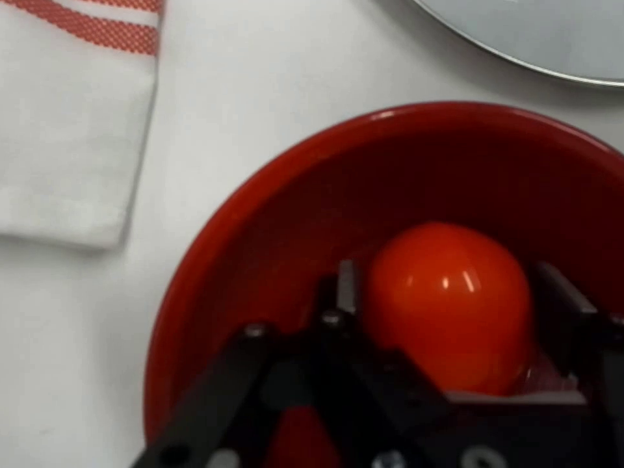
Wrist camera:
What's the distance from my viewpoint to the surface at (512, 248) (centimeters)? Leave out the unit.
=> 16.1
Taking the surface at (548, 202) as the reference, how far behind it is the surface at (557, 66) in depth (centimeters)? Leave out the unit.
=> 3.2
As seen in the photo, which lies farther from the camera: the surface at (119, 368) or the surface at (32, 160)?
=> surface at (119, 368)
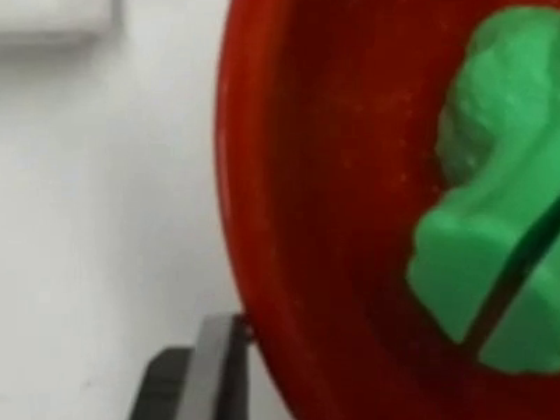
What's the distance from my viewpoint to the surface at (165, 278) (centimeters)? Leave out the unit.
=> 21.5
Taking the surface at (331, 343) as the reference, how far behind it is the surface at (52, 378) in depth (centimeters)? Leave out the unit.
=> 6.6
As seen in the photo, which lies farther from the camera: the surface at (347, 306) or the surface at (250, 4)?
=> surface at (347, 306)
